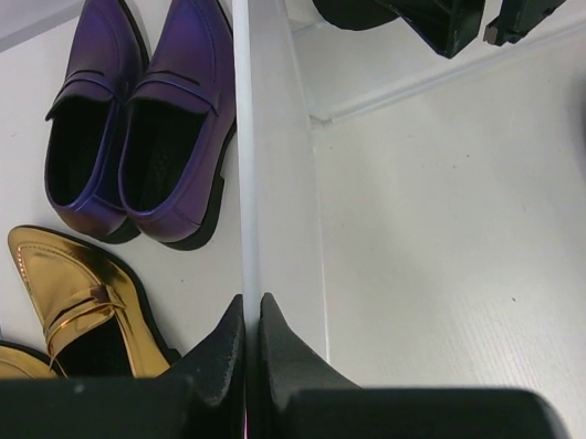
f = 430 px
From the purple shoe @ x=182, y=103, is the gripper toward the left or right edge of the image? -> Right
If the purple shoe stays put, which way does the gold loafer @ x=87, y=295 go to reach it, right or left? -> Right
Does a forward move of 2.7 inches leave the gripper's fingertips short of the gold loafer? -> Yes
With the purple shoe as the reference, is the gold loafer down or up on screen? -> Down
